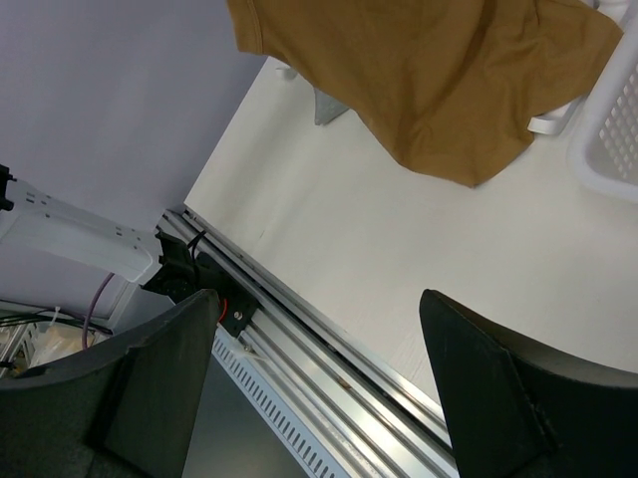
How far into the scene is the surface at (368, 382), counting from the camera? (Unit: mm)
473 mm
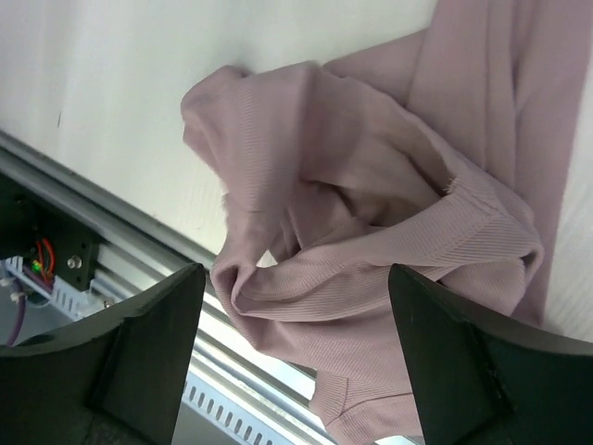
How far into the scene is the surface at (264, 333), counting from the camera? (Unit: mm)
242 mm
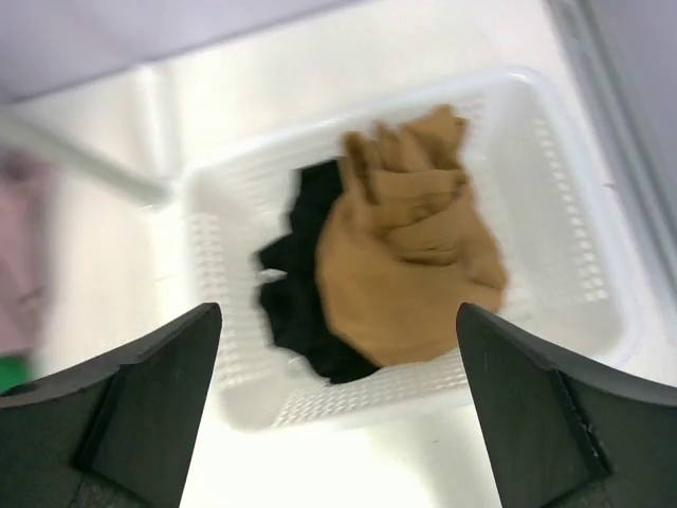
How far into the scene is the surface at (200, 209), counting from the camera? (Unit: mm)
397 mm
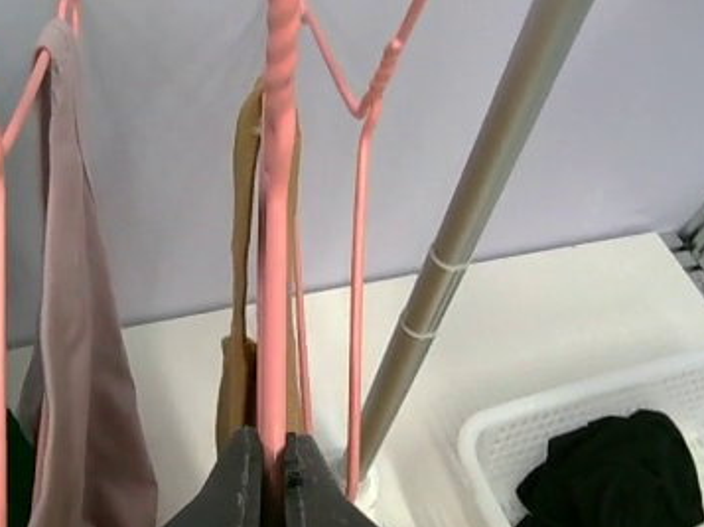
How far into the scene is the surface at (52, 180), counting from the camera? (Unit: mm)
332 mm
